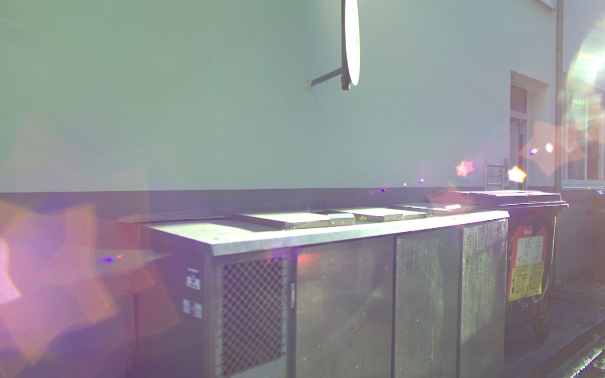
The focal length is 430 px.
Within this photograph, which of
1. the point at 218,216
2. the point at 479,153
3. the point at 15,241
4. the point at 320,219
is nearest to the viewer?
the point at 15,241

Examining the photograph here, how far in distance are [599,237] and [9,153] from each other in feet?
22.6

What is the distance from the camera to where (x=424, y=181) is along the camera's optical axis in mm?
3870

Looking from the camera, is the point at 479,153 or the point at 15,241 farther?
the point at 479,153

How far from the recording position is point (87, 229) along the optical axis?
2174 millimetres

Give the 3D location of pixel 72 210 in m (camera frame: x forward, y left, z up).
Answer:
(2.14, 1.09, -0.10)

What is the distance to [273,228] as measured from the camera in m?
2.75

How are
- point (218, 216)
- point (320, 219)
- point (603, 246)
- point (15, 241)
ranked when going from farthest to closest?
point (603, 246)
point (320, 219)
point (218, 216)
point (15, 241)

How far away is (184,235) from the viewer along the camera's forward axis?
7.85 feet

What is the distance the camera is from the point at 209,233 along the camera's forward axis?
8.10ft

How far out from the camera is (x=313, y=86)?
3.07 metres

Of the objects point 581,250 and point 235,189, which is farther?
point 581,250

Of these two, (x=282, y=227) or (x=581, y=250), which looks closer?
(x=282, y=227)

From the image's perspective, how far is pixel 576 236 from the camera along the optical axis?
20.1 ft

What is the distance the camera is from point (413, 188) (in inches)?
147

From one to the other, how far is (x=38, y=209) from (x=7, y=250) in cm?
20

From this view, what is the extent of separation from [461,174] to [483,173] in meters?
0.43

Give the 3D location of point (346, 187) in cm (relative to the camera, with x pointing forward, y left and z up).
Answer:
(325, -34, 1)

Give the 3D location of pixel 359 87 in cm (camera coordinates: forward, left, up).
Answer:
(333, -45, 76)

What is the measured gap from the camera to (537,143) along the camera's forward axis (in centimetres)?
573

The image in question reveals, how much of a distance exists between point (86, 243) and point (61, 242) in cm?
10

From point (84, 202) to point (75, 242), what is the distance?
0.19 metres

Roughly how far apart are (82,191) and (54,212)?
15 centimetres
